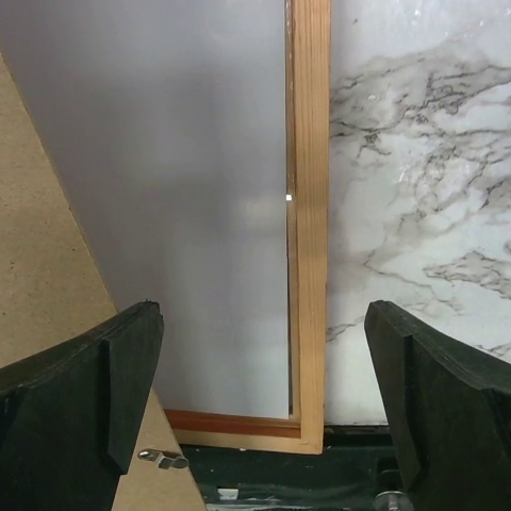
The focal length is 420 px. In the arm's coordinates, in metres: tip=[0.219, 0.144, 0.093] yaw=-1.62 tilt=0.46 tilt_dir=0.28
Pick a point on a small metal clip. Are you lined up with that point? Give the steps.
Small metal clip: at (166, 460)
Spot straight below the gripper: (290, 232)
Error right in the picture ≈ -0.046 m
Error up in the picture ≈ -0.081 m
Picture right, in the arm's axes = (cos(yaw), sin(yaw)) = (cos(-1.62), sin(-1.62)) = (-0.049, -0.999)
Picture up, in the arm's axes = (-sin(yaw), cos(yaw)) = (0.999, -0.049)
Move = error right · picture right + error up · picture up = -0.046 · (-0.049, -0.999) + (-0.081) · (0.999, -0.049) = (-0.079, 0.050) m
New position = tip + move = (0.219, 0.144) + (-0.079, 0.050) = (0.140, 0.194) m
Length of the move = √((-0.079)² + 0.050²) = 0.093 m
Lined up (within 0.02 m)? 0.093 ≥ 0.02, so no
